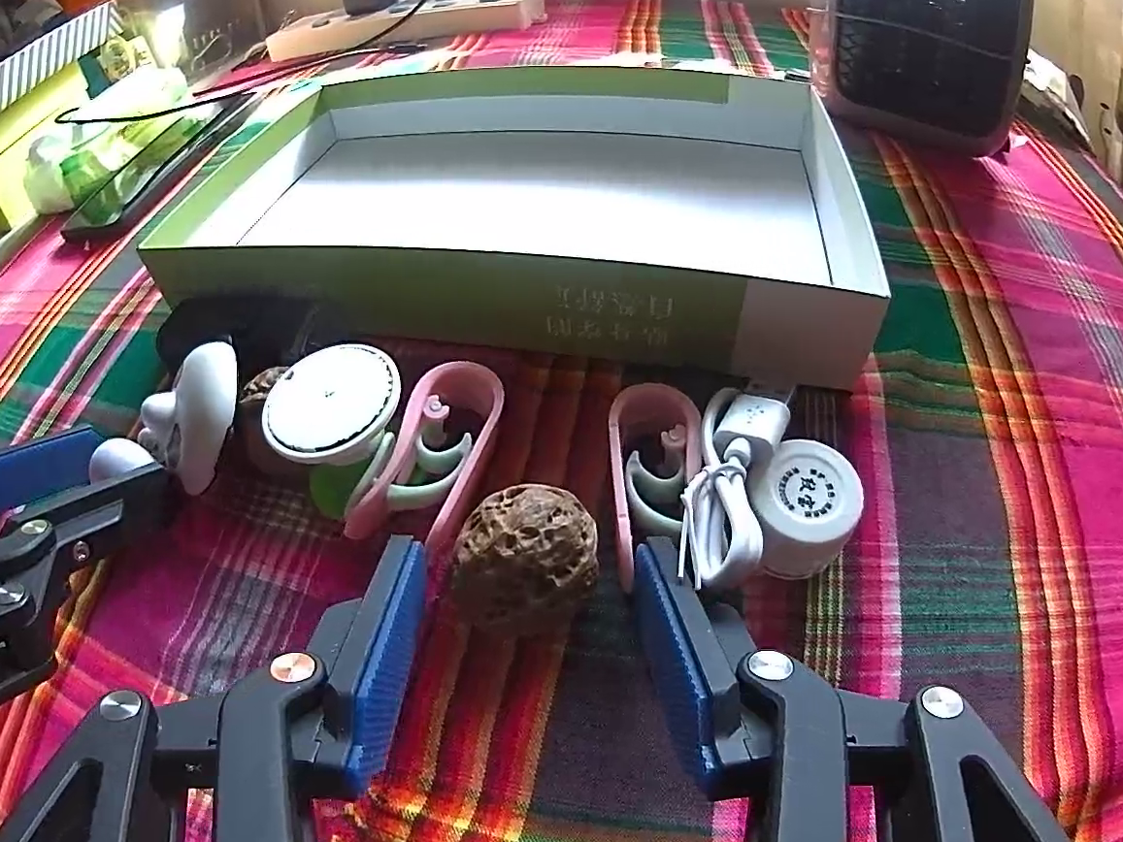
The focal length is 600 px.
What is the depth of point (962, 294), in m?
0.170
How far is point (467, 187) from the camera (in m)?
0.237
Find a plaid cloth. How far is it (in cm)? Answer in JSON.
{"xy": [530, 822], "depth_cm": 9.5}
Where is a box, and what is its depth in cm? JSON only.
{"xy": [660, 213], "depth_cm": 21.0}
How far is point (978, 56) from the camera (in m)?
0.184
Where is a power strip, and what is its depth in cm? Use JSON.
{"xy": [492, 8], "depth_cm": 39.4}
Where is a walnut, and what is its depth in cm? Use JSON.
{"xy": [525, 567], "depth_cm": 10.5}
